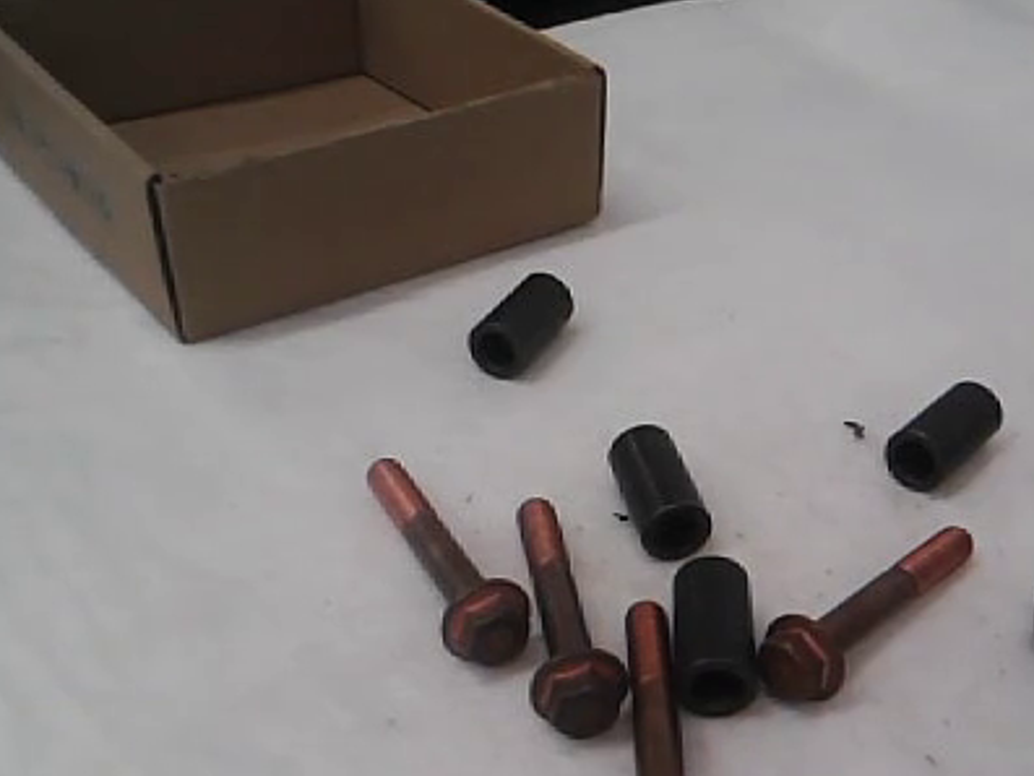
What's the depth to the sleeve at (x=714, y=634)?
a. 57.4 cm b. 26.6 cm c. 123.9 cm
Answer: b
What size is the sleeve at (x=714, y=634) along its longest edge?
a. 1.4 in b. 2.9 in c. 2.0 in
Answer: a
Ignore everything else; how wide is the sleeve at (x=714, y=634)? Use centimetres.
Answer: 1.7 cm.
